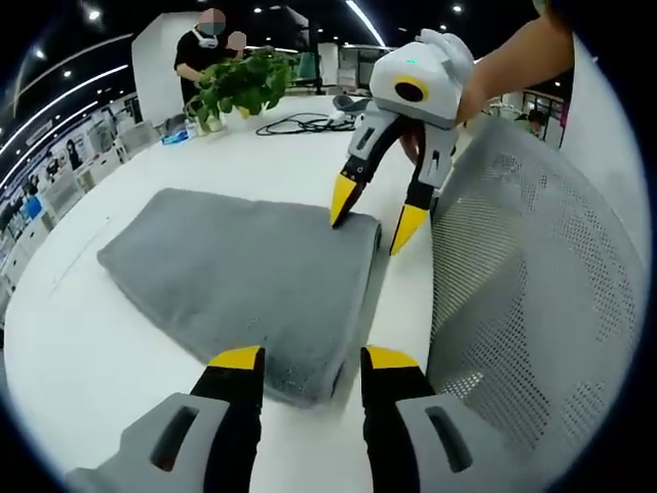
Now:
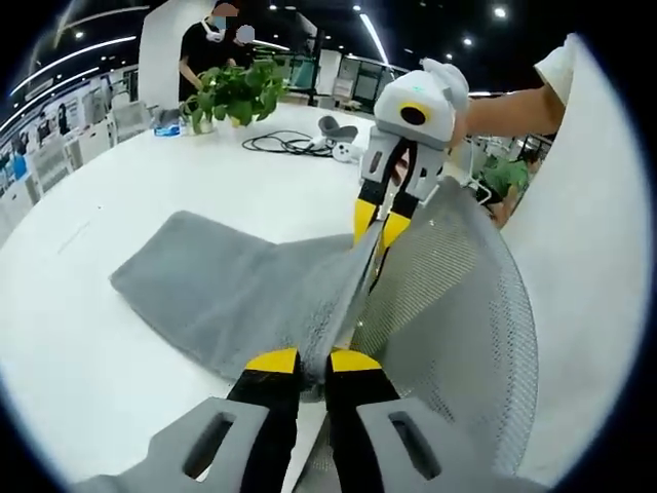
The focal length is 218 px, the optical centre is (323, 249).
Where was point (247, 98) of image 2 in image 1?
[253, 84]
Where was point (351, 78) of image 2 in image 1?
[353, 67]
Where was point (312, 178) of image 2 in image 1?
[339, 149]
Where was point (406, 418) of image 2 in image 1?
on the gripper
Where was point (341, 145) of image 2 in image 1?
[362, 116]
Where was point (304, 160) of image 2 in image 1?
[323, 136]
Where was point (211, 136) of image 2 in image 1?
[222, 132]
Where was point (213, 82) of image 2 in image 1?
[213, 78]
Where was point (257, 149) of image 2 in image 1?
[272, 133]
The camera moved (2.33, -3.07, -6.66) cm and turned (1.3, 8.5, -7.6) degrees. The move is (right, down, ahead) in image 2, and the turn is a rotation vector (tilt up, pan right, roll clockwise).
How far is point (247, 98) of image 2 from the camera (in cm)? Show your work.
Match in image 1: (253, 84)
Lens distortion: too large to triangulate
Estimated depth: about 54.3 cm
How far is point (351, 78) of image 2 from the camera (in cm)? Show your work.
Match in image 1: (353, 67)
Lens distortion: too large to triangulate
Estimated depth: about 499.9 cm
